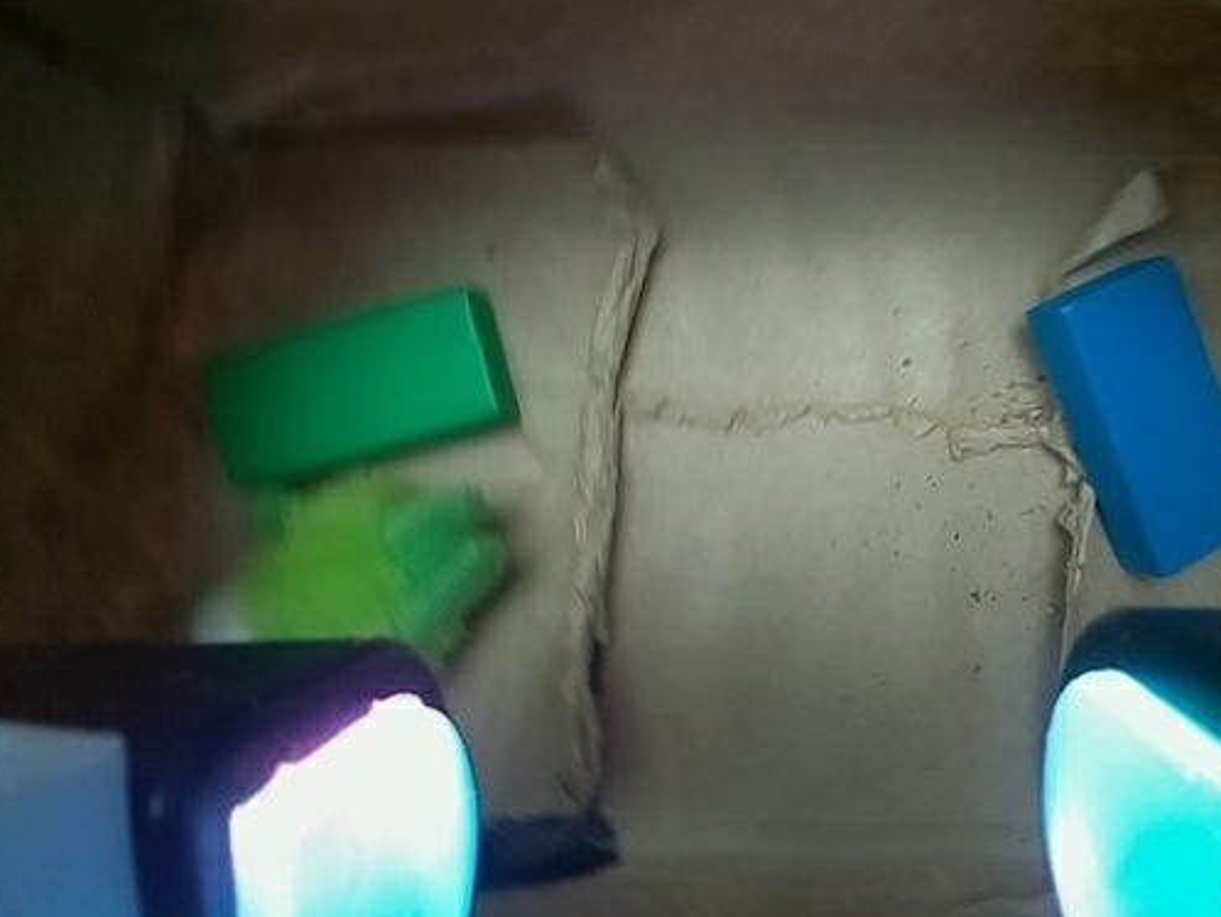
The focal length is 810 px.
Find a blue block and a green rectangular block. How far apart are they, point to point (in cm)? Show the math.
Blue block: pixel (1141, 418), depth: about 16.4 cm
Green rectangular block: pixel (359, 388), depth: about 17.6 cm
Gap in the image plane: about 16.6 cm
Depth gap = 17.6 - 16.4 = 1.2 cm
Straight-line distance = sqrt(gap in the image plane^2 + depth gap^2) = sqrt(16.6^2 + 1.2^2) = 16.6 cm
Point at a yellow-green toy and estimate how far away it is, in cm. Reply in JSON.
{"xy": [378, 565], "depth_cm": 15.9}
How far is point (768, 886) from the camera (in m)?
0.176
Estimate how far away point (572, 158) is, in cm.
18.7
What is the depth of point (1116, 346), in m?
0.164
